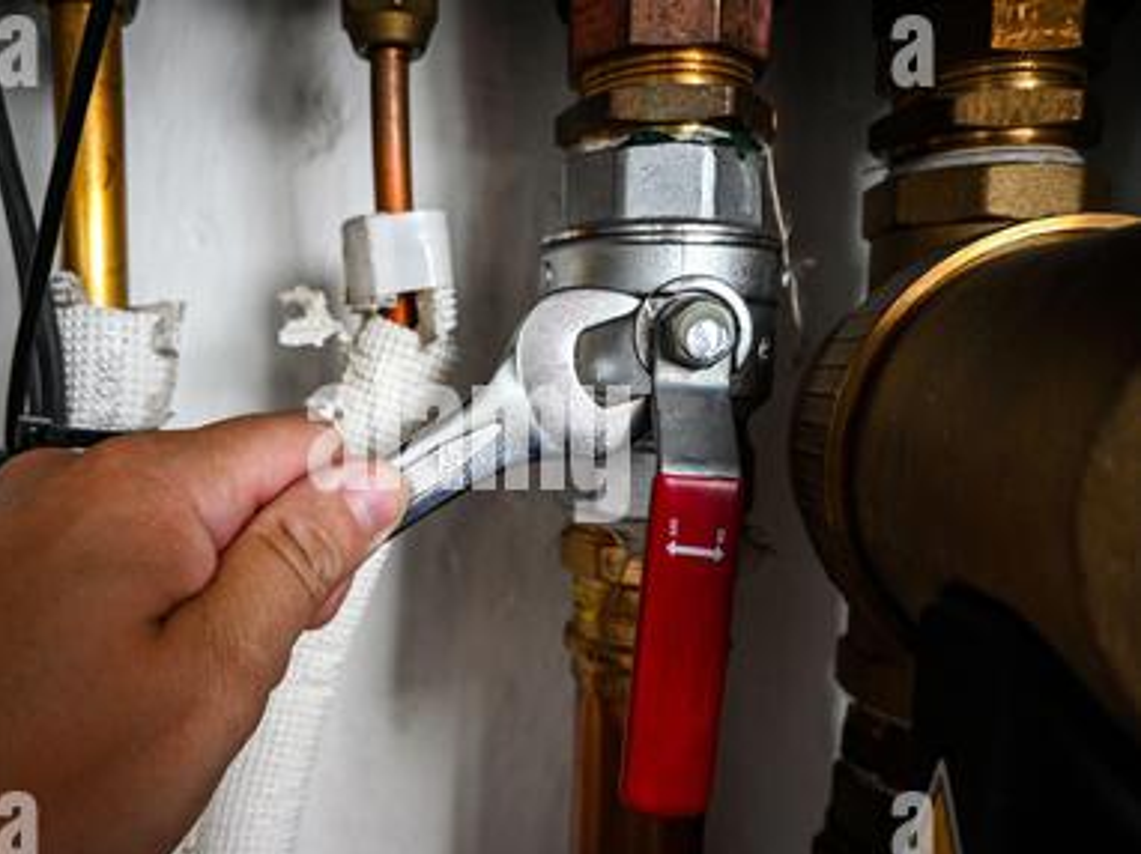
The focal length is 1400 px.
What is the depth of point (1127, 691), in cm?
21.9
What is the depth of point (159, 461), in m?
0.277
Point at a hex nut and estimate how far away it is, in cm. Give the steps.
Position in the image: (975, 195)
Opposite edges: (867, 207), (1088, 183)
Size in the image = sqrt((1088 - 867)**2 + (207 - 183)**2) = 222 px
Actual size ~ 5.4 cm
Distance from the camera = focal length * actual size / size in the image = 1400 * 5.4 / 222 = 34.1 cm
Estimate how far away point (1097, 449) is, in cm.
21.6
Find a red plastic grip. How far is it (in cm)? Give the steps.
Position in the image: (682, 643)
Opposite edges: (664, 813), (700, 479)
Size in the image = sqrt((700 - 664)**2 + (813 - 479)**2) = 336 px
Actual size ~ 7.4 cm
Distance from the camera = focal length * actual size / size in the image = 1400 * 7.4 / 336 = 30.8 cm
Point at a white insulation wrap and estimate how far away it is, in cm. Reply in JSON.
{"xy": [321, 655], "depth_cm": 35.7}
